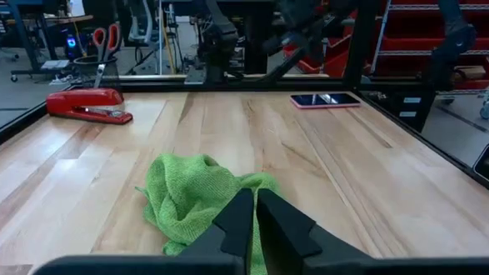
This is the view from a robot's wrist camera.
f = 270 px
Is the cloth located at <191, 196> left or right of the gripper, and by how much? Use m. left by 0.050 meters
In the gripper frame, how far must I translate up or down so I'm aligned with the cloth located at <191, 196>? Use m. down by 0.079 meters
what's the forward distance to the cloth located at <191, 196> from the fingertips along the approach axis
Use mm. around 145 millimeters
